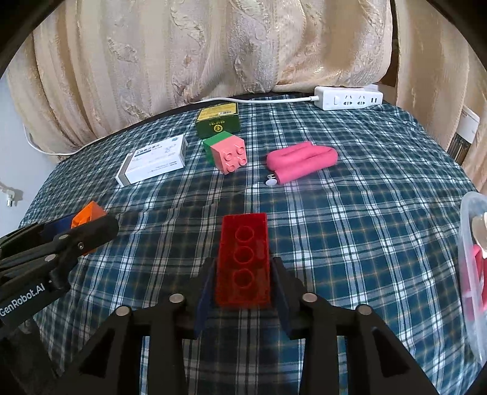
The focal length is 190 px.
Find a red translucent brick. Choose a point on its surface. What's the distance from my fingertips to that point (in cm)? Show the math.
Where the fingertips would meet: pixel (246, 265), depth ~ 12.9 cm
Red translucent brick: pixel (242, 265), depth ~ 11.0 cm
Forward = object depth - fingertip depth = 11.0 - 12.9 = -1.9 cm
Right of the fingertips ~ -0.2 cm
Down from the fingertips ~ -0.6 cm
Distance = sqrt(forward**2 + right**2 + down**2) = sqrt((-1.9)**2 + (-0.2)**2 + (-0.6)**2) = 2.0 cm
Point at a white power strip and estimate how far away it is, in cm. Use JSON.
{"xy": [330, 97], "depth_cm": 27.5}
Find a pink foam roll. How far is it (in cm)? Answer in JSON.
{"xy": [289, 173], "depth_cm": 17.3}
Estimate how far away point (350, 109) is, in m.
0.296
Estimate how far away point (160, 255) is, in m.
0.148
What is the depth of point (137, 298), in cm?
12.4
